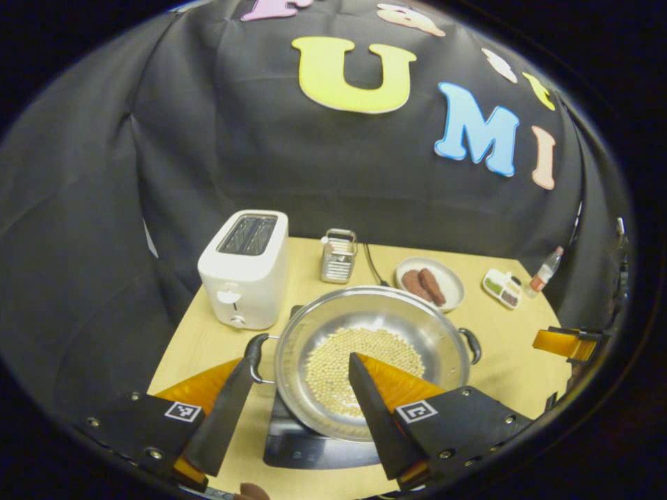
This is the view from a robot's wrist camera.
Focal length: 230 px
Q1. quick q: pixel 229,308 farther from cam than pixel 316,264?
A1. No.

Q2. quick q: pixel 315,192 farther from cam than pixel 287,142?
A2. Yes.

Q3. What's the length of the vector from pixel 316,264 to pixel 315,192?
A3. Roughly 17.5cm.

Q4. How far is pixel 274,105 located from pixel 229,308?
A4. Roughly 41.3cm.

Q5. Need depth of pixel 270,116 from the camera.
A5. Roughly 34.6cm.

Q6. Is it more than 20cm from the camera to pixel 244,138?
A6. Yes.

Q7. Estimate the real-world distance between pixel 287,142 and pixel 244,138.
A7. Roughly 9.2cm.

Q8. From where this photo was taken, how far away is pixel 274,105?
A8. Roughly 33.0cm.

